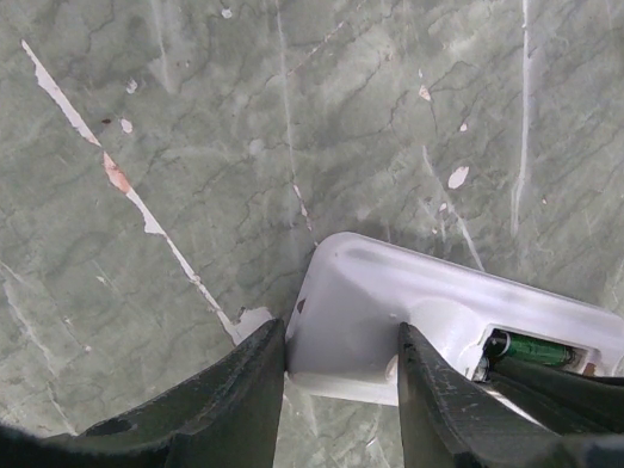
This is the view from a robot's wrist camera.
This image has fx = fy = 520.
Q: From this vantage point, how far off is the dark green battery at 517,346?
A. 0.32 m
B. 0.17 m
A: B. 0.17 m
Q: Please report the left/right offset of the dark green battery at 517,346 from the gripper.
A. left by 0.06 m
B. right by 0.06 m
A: B. right by 0.06 m
